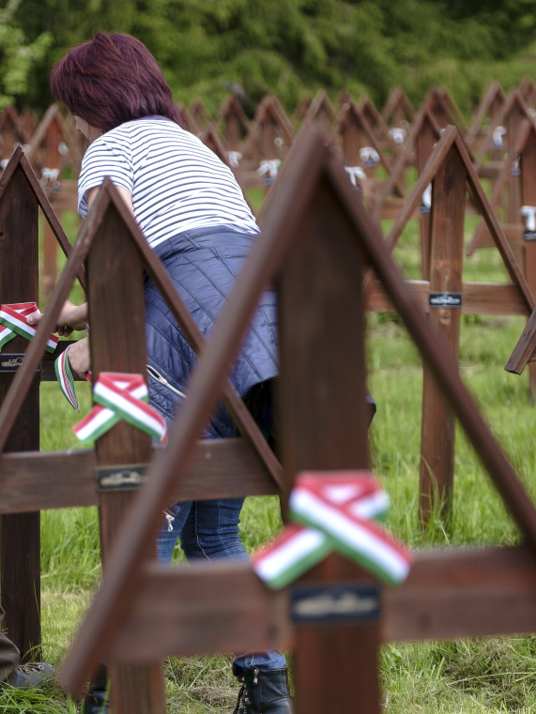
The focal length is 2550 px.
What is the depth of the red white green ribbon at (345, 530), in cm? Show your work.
Edge pixels: (251, 558), (411, 558)
Actual size ≈ 17.4 cm
Size in the image = 411 − 251 = 160 px
Depth = focal length × actual size / size in the image = 2550 × 17.4 / 160 = 277.3 cm
